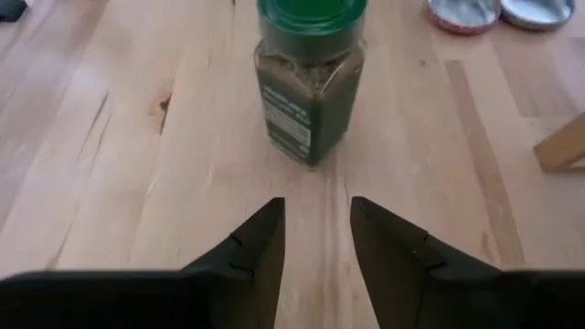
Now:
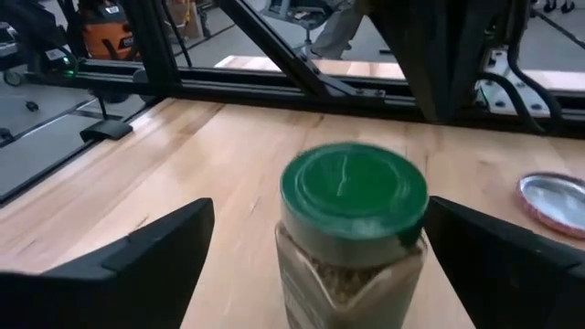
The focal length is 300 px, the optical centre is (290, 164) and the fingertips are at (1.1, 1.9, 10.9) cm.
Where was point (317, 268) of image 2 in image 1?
[295, 72]
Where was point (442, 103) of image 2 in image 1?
out of view
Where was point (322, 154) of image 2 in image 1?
out of view
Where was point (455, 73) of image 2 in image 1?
out of view
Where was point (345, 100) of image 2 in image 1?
out of view
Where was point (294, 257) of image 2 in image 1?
[276, 70]
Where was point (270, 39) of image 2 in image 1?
out of view
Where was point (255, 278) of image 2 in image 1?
[233, 117]
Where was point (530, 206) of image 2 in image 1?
[434, 15]
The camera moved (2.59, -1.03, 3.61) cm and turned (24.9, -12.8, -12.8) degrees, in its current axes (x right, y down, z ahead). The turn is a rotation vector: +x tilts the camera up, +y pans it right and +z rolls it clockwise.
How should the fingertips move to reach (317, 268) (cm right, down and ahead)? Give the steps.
Same point in image 1: (295, 72)
Lens distortion: small
With the camera's turn undone = (295, 72) rotated by (-24.9, 12.8, 12.8) degrees = (368, 215)
Shift in y = 215 - 268 = -53 px
Pixels from centre = 215 - 164 = 51 px
Depth = (focal length * move down - pixels from centre * move ahead) / shift = (300 * (-1.03) - 51 * 3.61) / (-53) = (-309 - 184.11) / (-53) = -493.11 / (-53) = 9.3 cm
Right of the camera = (x - centre x) * depth / focal length = (317 - 290) * 9.3 / 300 = 0.8 cm
Down from the camera = (y - centre y) * depth / focal length = (268 - 164) * 9.3 / 300 = 3.2 cm
From the fingertips = (right, down, depth) - fingertips = (0.8, 3.2, 9.3) - (1.1, 1.9, 10.9) = (-0.3, 1.3, -1.6) cm
Between the fingers? yes
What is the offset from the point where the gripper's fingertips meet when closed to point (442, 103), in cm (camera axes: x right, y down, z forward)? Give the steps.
Same point in image 1: out of view, so can't triangulate
Depth: about 14.6 cm
Right of the camera = (x - centre x) * depth / focal length = (442 - 290) * 14.6 / 300 = 7.4 cm
Down from the camera = (y - centre y) * depth / focal length = (103 - 164) * 14.6 / 300 = -3.0 cm
From the fingertips = (right, down, depth) - fingertips = (7.4, -3.0, 14.6) - (1.1, 1.9, 10.9) = (6.3, -4.9, 3.7) cm
Between the fingers? no
